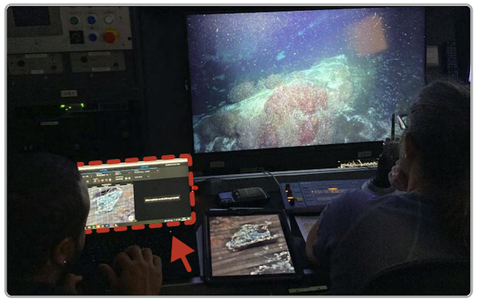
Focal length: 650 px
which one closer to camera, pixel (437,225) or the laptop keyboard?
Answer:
pixel (437,225)
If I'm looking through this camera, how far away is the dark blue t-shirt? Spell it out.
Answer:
one hundred sixty centimetres
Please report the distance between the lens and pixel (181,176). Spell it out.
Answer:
one hundred eighty-eight centimetres
